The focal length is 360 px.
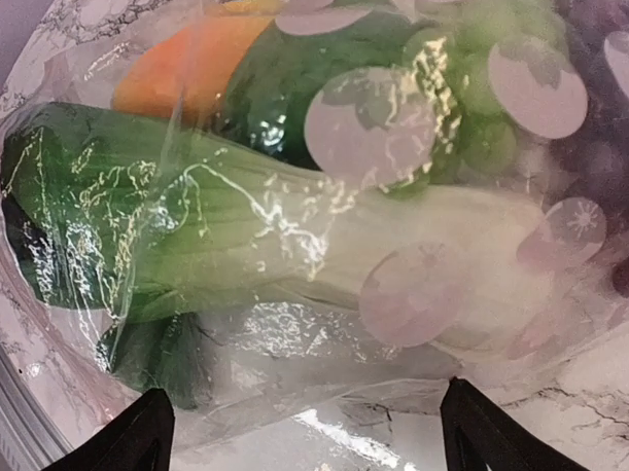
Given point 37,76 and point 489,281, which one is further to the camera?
point 37,76

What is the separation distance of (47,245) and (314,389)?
0.437ft

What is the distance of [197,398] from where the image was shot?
6.61 inches

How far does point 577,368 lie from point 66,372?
31.0 cm

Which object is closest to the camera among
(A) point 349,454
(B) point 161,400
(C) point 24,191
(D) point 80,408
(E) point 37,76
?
(B) point 161,400

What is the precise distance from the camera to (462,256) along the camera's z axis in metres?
0.134

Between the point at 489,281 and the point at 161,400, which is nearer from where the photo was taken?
the point at 161,400

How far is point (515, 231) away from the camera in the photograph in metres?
0.134

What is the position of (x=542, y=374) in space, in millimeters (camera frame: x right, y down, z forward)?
(99, 60, 124)

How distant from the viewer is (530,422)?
4.75 inches

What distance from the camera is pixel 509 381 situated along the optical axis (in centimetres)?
12.8

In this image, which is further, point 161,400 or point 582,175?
point 582,175

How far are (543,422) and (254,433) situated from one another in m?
0.136

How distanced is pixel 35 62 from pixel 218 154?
41.8 centimetres

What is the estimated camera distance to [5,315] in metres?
0.241

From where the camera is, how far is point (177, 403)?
0.163 meters

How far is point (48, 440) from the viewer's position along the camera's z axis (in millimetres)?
199

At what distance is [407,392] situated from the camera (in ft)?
0.459

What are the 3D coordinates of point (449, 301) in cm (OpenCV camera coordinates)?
(5.5, 2.7, 13.5)

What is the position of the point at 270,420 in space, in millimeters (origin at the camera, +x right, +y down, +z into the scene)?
(-21, 89, 155)

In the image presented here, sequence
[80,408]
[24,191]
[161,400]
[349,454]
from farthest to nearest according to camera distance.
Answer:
[80,408] → [349,454] → [24,191] → [161,400]

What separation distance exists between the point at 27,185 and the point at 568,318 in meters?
0.238

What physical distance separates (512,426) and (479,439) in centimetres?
1.0
